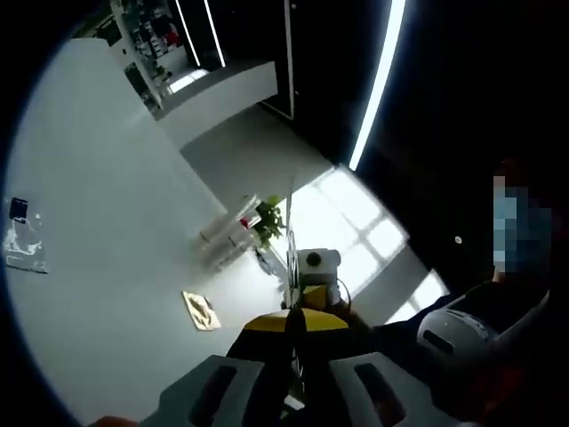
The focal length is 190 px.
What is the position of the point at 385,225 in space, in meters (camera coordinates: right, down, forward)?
(1.466, 0.010, 2.764)

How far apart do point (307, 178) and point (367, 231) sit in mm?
1246

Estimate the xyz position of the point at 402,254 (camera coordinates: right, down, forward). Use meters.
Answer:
(1.702, 0.469, 2.579)

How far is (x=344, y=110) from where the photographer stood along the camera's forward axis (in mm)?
2283

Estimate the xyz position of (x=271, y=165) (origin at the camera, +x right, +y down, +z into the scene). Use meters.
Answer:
(-0.354, -0.966, 2.929)

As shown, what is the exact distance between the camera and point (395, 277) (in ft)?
8.09

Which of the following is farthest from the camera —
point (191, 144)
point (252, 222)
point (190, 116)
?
point (191, 144)

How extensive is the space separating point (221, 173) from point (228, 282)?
9.100 feet

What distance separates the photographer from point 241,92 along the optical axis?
2.35 metres

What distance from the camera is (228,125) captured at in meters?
3.21

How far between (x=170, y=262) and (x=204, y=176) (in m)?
3.00

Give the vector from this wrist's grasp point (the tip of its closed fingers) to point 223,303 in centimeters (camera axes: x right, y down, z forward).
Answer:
(-13.2, 10.1, 19.8)

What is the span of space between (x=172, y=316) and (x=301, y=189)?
2.77 m

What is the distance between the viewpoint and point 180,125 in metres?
2.10

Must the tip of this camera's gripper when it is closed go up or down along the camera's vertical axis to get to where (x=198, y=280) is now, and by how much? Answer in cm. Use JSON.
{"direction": "down", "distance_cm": 4.8}

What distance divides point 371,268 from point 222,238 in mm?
2572

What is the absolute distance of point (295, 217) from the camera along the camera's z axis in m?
2.75

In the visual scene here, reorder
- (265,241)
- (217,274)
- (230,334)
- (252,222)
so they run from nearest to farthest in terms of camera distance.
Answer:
(230,334), (217,274), (252,222), (265,241)

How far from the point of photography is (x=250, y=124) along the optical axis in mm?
3235

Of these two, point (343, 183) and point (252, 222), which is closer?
point (252, 222)

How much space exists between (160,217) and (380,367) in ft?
1.24

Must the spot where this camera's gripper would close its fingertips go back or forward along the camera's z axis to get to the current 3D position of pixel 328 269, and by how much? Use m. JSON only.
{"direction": "forward", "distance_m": 0.174}

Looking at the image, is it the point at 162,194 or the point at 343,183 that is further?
the point at 343,183

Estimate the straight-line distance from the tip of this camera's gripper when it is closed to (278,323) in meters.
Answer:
0.04

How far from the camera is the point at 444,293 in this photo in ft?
7.73

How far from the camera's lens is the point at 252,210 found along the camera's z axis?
447mm
